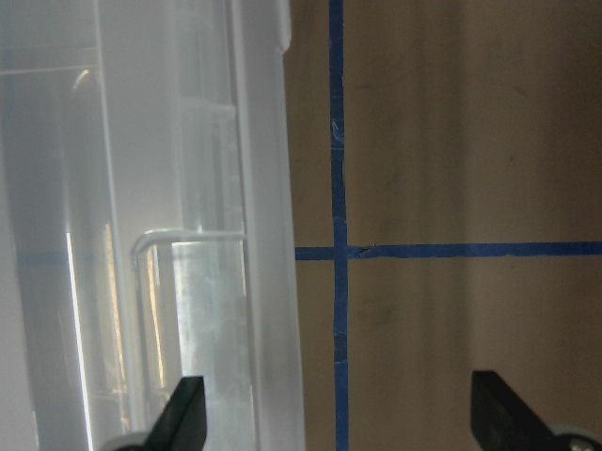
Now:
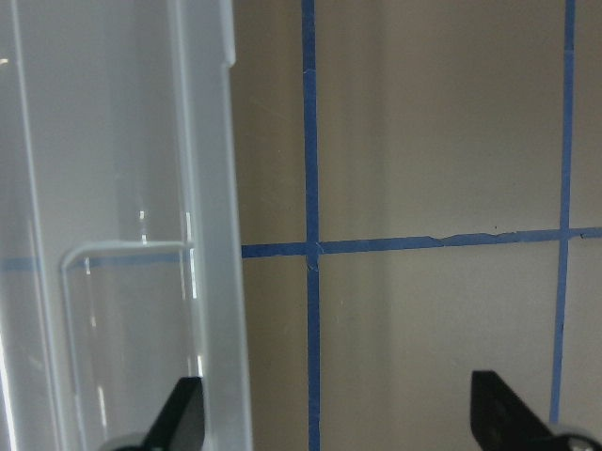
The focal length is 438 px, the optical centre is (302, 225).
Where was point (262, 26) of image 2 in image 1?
out of view
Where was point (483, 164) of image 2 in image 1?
out of view
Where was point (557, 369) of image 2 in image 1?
out of view
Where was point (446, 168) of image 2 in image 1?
out of view
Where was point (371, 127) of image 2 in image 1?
out of view
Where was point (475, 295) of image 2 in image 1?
out of view
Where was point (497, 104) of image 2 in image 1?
out of view
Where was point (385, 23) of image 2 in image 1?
out of view
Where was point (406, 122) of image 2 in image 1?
out of view
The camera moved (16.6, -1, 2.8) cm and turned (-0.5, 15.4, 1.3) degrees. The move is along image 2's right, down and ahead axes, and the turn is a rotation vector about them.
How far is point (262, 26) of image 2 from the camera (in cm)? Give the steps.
Same point in image 1: out of view, so can't triangulate
Depth by eye ≈ 32.2 cm
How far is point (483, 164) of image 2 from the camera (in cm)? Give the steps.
Same point in image 1: out of view, so can't triangulate
Depth by eye ≈ 37.6 cm
